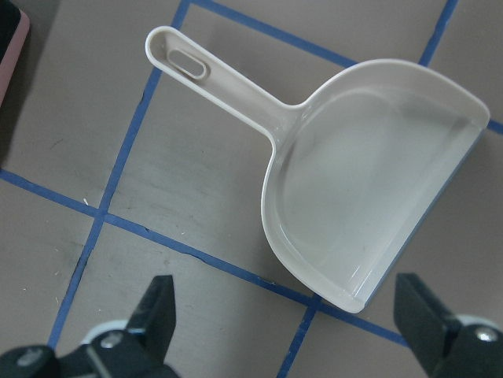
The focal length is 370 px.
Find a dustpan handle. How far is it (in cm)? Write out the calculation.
Pixel: (214, 79)
Edge pixels: (148, 36), (289, 127)
Span in pixels = √((289 − 148)² + (127 − 36)²) = 168 px
Real span ≈ 14.4 cm
Distance = focal length × real span ÷ span in pixels = 370 × 14.4 ÷ 168 = 31.7 cm
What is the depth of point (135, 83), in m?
0.368
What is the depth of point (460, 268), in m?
0.372
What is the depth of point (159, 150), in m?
0.373
